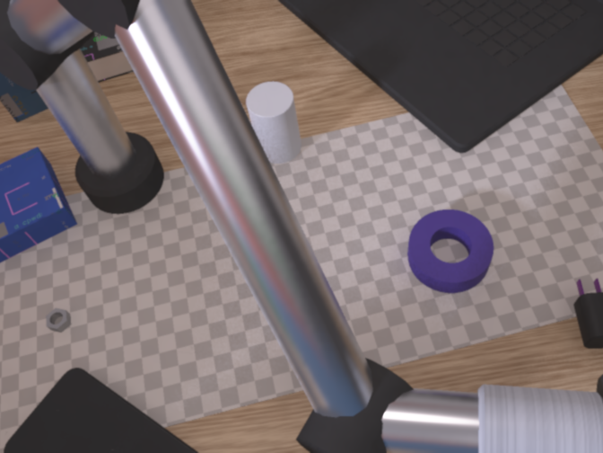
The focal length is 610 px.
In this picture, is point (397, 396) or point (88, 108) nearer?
point (397, 396)

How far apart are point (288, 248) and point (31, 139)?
0.391 m

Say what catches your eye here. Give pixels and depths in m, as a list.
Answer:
- nut (55, 316): 0.493 m
- charger (597, 318): 0.422 m
- cylinder (275, 120): 0.503 m

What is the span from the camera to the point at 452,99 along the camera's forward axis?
21.85 inches

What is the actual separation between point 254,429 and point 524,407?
19.3cm

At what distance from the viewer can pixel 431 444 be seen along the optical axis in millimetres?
337

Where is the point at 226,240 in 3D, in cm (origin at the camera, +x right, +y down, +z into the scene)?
(-3.9, 0.7, 32.2)

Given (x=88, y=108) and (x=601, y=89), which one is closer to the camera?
(x=88, y=108)

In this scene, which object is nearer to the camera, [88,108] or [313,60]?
[88,108]

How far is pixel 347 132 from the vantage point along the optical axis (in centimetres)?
56.3

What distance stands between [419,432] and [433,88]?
13.23 inches

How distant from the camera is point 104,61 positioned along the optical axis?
2.017 feet

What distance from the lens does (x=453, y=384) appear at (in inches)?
17.14

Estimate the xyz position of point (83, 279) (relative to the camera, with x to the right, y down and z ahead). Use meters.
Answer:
(-0.180, 0.044, 0.512)

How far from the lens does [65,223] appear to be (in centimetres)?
53.2

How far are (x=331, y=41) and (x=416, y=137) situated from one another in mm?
142

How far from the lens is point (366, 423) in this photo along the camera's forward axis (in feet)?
1.121

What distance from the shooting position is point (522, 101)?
54.5 centimetres
